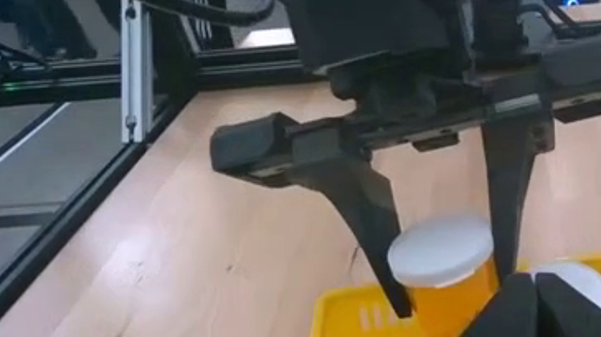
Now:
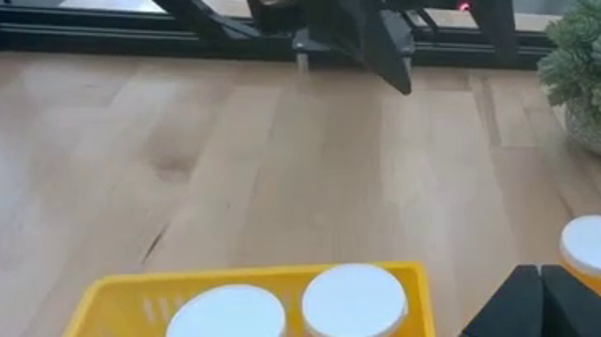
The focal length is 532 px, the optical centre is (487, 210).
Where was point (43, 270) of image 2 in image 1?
[272, 276]
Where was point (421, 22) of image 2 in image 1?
[557, 19]
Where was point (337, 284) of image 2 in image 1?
hidden
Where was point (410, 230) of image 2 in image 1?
[588, 225]
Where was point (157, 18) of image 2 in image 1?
hidden
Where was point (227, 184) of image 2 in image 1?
[408, 191]
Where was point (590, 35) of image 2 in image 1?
out of view
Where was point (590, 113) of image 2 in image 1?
out of view
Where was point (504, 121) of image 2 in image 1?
out of view
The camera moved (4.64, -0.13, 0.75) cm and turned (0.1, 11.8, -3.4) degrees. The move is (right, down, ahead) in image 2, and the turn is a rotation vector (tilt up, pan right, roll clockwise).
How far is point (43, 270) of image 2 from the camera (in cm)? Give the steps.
Same point in image 1: (272, 276)
Lens distortion: too large to triangulate
Estimated depth ≈ 30.6 cm
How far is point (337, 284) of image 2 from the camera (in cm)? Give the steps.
Same point in image 1: hidden, so can't triangulate
Estimated depth ≈ 24.0 cm
